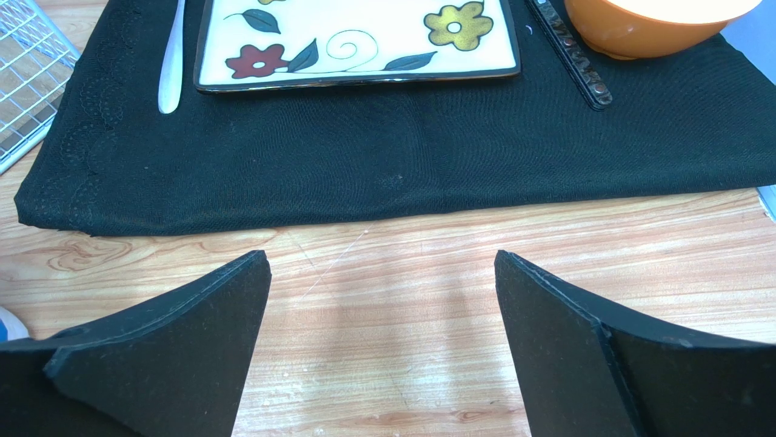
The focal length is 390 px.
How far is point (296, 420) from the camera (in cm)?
18.6
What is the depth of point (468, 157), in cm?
23.5
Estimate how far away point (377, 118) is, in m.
0.249
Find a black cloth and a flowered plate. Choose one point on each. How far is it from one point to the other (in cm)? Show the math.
Black cloth: at (270, 158), depth ≈ 23.5 cm
Flowered plate: at (276, 43), depth ≈ 27.3 cm
Offset in the image plane ≈ 8.7 cm
Depth offset = 27.3 - 23.5 = 3.8 cm
Total distance = √(offset in the image plane² + depth offset²) = √(8.7² + 3.8²) = 9.5 cm
